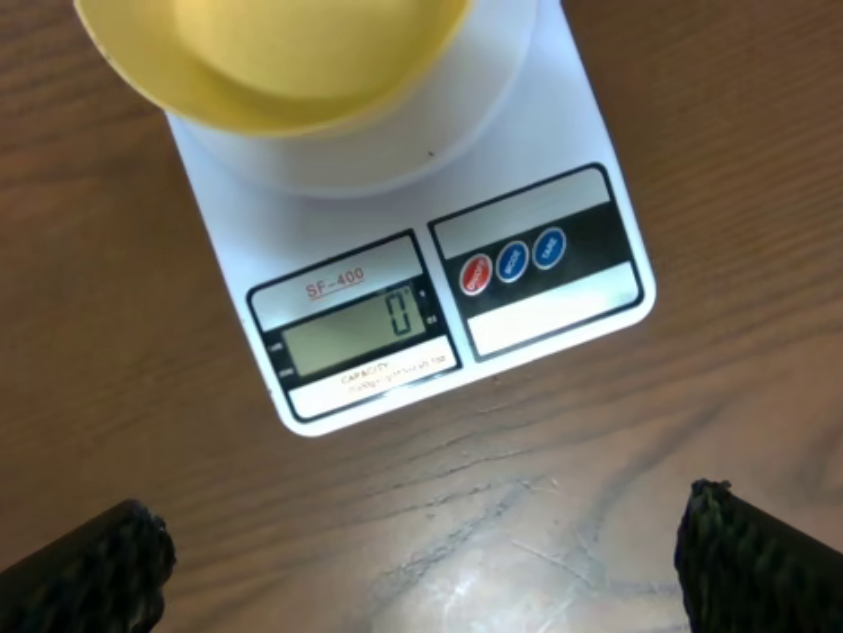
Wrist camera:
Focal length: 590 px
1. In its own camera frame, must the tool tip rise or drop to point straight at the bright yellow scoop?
It has to go up to point at the bright yellow scoop.
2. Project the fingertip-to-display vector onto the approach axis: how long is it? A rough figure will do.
5 inches in the pointing direction.
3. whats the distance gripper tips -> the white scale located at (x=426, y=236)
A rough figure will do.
Distance is 5 inches.
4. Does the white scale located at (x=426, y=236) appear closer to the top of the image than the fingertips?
Yes.
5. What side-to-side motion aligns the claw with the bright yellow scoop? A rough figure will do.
Roughly 2 inches to the left for the bright yellow scoop.
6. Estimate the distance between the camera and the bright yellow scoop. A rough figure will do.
8 inches.
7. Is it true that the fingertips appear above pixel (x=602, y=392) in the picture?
No.
